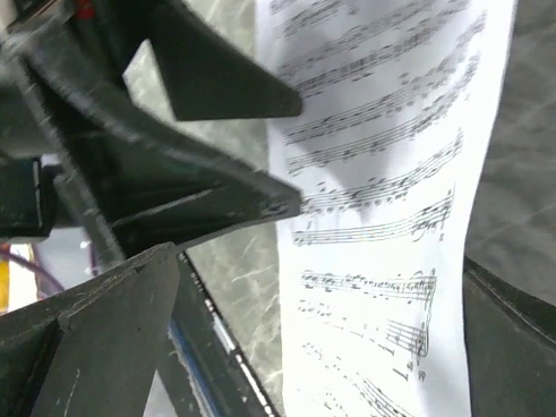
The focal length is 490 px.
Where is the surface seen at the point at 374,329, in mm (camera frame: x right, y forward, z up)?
(49, 248, -61)

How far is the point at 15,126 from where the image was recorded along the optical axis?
0.718 feet

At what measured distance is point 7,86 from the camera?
0.697 ft

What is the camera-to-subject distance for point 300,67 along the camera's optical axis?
289 mm

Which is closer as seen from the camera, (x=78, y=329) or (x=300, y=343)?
(x=78, y=329)

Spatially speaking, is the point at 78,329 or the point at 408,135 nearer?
the point at 78,329

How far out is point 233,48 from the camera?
10.61 inches

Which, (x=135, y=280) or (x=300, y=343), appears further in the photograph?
(x=300, y=343)

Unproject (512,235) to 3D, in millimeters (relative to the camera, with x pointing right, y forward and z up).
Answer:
(95, 192, -11)

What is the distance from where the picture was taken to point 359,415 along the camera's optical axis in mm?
259

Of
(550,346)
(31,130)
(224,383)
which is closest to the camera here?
(550,346)

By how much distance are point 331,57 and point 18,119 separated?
0.510ft

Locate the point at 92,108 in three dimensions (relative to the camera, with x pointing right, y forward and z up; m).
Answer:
(-0.062, 0.171, 0.034)

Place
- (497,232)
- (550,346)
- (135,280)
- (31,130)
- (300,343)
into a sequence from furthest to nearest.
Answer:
1. (300,343)
2. (31,130)
3. (497,232)
4. (135,280)
5. (550,346)

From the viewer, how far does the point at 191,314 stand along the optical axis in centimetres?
41.1

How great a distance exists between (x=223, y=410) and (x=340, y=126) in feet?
0.783

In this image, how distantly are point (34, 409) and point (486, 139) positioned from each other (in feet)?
0.562

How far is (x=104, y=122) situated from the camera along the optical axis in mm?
175

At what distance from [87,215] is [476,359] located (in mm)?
150

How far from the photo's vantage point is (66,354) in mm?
92

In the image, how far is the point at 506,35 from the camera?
7.10 inches

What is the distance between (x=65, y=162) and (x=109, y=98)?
28mm

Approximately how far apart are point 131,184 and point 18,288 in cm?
75.9
